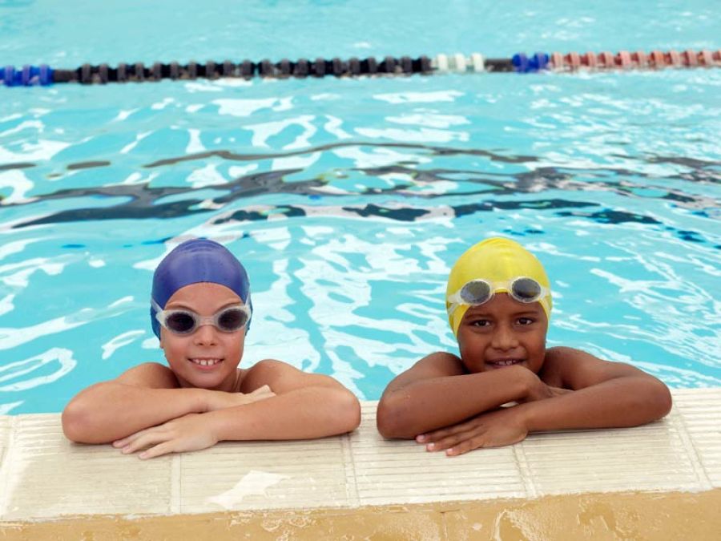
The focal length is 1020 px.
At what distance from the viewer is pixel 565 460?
3.06 metres

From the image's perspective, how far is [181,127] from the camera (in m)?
8.55

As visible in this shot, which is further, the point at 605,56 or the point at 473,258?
the point at 605,56

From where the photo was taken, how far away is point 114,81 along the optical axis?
9.77m

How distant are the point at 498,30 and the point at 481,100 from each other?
2498 mm

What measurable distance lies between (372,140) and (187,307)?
510 cm

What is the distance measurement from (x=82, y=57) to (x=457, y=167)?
4.76m

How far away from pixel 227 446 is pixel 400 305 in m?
2.78

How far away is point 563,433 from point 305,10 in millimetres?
9723

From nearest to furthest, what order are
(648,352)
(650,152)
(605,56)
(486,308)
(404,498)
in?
(404,498)
(486,308)
(648,352)
(650,152)
(605,56)

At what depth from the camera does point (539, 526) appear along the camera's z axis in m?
2.74

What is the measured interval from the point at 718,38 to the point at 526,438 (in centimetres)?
911

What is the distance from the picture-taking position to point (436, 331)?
5.57m

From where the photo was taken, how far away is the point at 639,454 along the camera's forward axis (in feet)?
10.2

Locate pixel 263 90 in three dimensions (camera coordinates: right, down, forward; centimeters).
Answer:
(-92, -170, 964)

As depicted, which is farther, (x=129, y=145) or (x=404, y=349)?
(x=129, y=145)

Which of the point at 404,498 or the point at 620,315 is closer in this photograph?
the point at 404,498

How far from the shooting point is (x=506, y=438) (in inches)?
123

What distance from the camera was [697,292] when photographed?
5914mm

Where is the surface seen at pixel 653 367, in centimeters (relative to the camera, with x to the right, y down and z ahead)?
(152, 50, 529)

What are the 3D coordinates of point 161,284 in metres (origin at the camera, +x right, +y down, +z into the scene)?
(-0.68, 0.05, 3.46)

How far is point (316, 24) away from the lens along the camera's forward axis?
11.6m

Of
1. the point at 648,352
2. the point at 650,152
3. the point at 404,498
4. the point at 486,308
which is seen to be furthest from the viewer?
the point at 650,152
